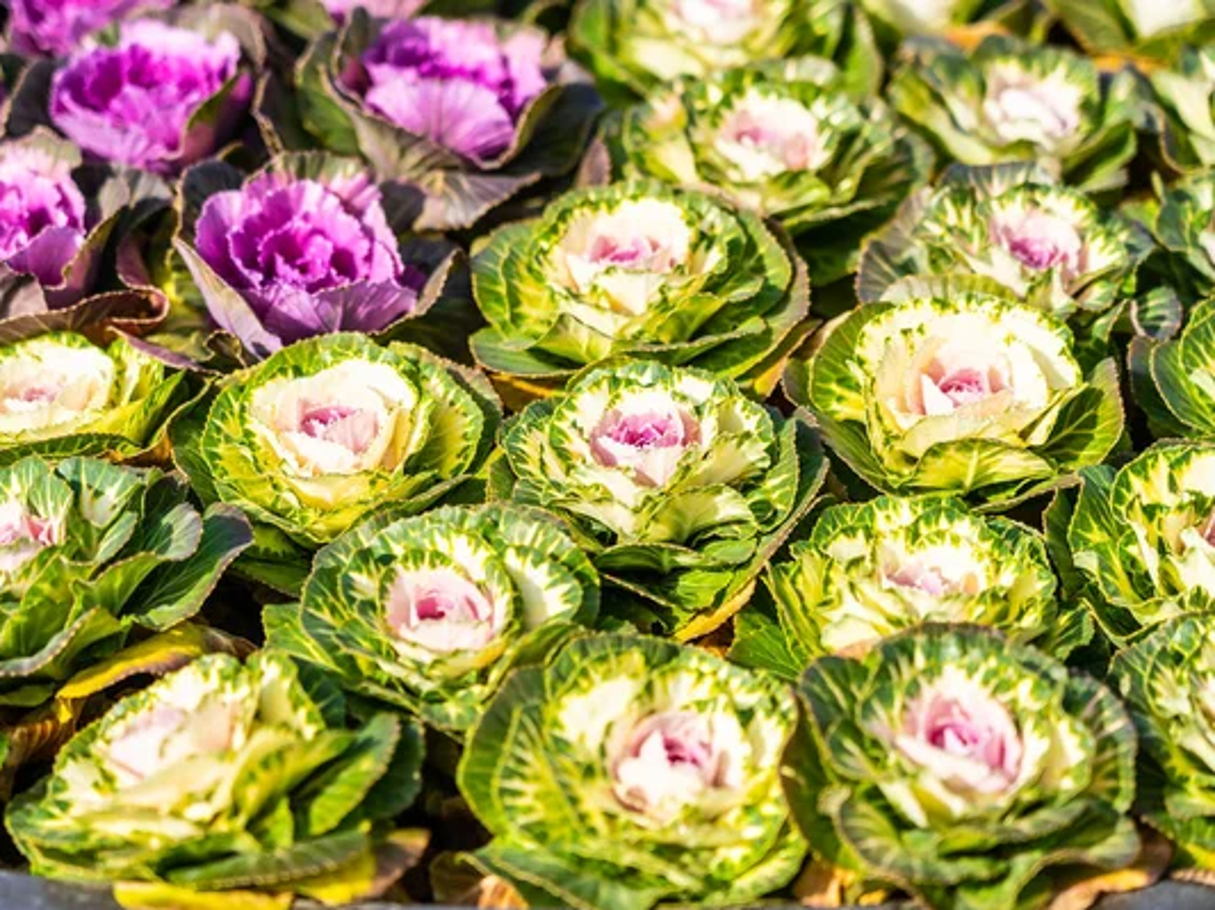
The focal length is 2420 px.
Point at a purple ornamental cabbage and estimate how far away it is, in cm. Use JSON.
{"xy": [306, 256], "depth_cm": 139.3}
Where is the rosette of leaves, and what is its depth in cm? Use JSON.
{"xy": [226, 792], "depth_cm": 110.2}
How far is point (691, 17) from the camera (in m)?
1.65
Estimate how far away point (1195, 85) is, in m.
1.56
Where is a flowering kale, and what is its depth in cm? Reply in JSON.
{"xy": [783, 153], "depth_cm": 147.1}
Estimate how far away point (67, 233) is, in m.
1.41
